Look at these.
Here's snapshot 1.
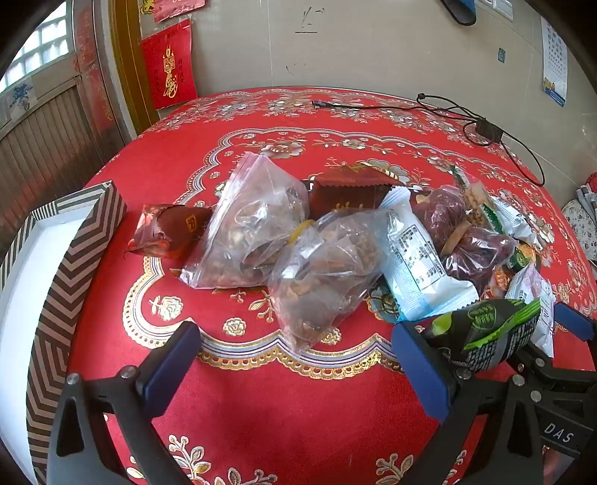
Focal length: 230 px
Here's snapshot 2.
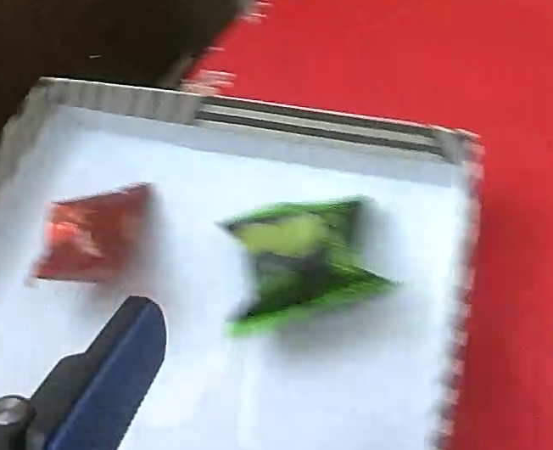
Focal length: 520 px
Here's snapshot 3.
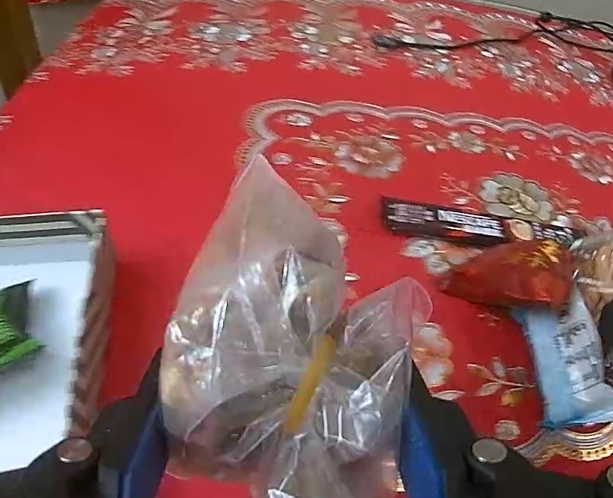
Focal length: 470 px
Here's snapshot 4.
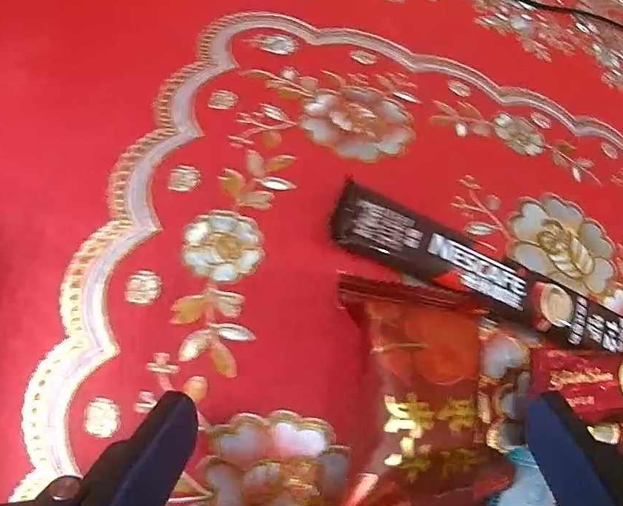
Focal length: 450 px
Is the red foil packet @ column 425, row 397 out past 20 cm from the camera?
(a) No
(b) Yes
(a) No
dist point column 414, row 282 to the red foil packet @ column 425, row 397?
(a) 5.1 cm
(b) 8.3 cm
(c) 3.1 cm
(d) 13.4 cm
(a) 5.1 cm
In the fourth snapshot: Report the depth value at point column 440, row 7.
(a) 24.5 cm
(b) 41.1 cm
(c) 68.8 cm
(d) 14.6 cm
(a) 24.5 cm
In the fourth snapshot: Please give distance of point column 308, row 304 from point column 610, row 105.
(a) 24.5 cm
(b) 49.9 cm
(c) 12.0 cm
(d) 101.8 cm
(a) 24.5 cm
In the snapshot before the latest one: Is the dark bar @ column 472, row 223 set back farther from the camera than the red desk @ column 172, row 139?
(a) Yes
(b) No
(b) No
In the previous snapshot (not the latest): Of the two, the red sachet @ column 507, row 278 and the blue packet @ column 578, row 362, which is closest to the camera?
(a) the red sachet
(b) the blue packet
(b) the blue packet
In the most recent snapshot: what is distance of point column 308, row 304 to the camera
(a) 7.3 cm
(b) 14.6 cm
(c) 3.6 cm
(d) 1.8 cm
(b) 14.6 cm
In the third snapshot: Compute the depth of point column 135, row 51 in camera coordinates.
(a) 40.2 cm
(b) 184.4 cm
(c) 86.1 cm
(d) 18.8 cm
(a) 40.2 cm
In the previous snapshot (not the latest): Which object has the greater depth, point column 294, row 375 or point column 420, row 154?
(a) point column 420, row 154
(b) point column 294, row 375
(a) point column 420, row 154
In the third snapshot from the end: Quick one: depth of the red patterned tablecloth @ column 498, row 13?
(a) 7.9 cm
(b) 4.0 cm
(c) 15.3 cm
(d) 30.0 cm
(d) 30.0 cm
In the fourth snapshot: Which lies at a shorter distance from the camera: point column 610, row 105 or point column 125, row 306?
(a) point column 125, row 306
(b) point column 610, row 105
(a) point column 125, row 306
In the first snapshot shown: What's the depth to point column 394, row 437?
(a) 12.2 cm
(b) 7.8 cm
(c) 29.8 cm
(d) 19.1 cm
(b) 7.8 cm
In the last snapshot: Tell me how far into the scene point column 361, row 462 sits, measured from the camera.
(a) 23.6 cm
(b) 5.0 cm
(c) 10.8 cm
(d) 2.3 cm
(c) 10.8 cm
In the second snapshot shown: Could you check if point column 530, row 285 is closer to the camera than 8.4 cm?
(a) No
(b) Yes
(a) No
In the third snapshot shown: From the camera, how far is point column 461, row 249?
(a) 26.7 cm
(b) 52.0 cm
(a) 26.7 cm
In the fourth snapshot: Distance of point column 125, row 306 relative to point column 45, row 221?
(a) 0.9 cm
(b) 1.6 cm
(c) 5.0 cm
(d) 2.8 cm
(c) 5.0 cm
